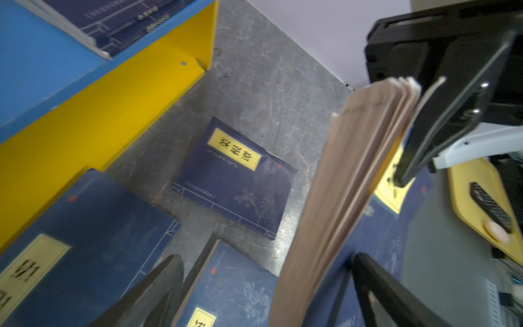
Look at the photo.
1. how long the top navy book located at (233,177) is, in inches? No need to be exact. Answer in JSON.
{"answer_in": 7}
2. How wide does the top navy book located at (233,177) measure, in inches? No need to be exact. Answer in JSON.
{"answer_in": 5}
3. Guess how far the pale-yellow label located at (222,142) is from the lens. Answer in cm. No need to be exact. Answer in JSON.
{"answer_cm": 33}
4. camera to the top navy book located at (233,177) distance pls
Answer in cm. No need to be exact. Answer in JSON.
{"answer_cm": 32}
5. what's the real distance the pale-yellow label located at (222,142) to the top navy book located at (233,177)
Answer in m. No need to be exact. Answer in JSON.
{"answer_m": 0.06}
